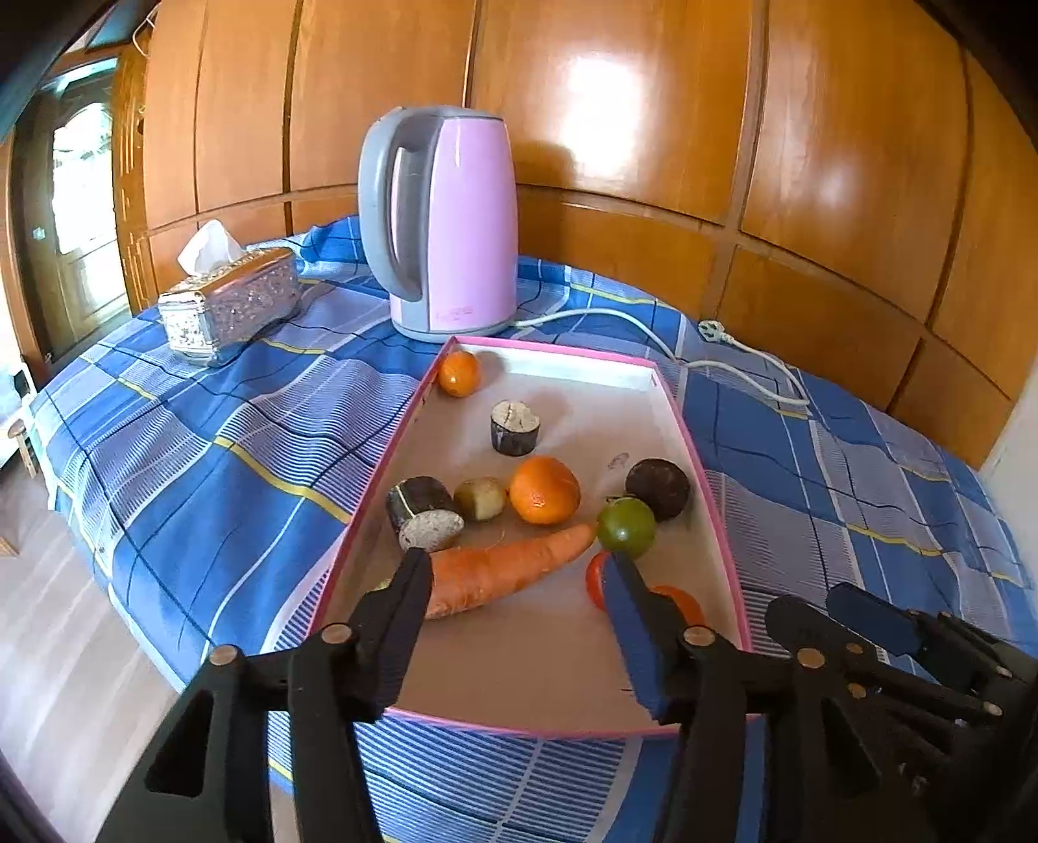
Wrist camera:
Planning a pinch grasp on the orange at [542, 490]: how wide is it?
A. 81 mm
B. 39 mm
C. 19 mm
B
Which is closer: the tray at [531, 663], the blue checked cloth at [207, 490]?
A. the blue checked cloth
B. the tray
B
